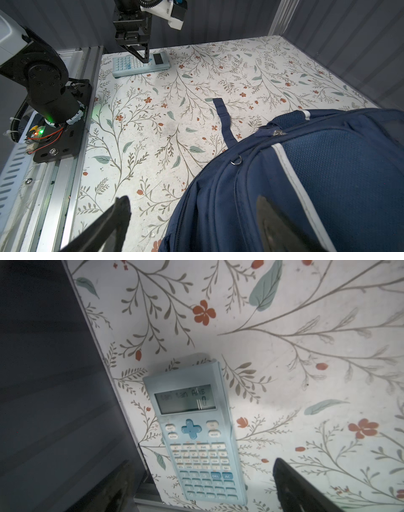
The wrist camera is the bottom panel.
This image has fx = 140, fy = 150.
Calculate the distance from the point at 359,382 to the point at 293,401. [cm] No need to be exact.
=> Approximately 5 centimeters
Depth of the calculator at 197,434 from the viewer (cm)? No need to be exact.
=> Approximately 15 centimeters
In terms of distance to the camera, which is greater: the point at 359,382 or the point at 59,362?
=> The point at 59,362
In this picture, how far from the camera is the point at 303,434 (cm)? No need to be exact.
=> Approximately 13 centimeters
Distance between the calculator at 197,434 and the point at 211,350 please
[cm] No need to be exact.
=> Approximately 8 centimeters
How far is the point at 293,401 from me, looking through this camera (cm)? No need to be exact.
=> Approximately 13 centimeters
